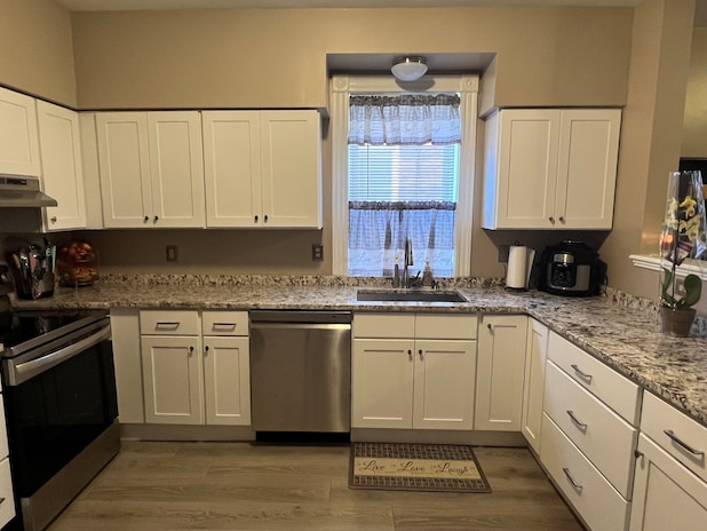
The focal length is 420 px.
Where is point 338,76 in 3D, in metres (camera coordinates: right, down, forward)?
(-0.11, -1.32, 2.96)

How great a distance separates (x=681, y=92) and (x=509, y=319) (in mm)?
1551

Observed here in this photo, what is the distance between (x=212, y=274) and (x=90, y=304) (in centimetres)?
83

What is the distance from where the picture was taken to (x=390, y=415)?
8.55 feet

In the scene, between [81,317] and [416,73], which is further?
[416,73]

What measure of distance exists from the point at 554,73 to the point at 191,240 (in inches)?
104

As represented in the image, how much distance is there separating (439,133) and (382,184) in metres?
0.54

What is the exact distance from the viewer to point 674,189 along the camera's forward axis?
1.94m

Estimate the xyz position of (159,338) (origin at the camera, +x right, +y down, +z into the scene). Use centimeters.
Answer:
(-118, 44, 257)

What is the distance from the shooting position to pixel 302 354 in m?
2.55

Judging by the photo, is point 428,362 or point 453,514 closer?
point 453,514

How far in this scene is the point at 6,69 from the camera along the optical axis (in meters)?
2.17

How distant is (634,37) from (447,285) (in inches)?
74.0

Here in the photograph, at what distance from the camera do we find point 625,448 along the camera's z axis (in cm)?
158

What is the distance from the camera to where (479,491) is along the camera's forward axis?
225 cm

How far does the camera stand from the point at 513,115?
267cm

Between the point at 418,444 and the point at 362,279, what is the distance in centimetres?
117

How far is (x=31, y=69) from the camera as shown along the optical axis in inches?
91.9

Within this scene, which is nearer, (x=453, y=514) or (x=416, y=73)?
(x=453, y=514)

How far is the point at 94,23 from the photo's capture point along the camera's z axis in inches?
104

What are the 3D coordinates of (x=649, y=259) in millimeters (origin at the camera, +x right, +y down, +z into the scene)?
(1613, -34, 2331)
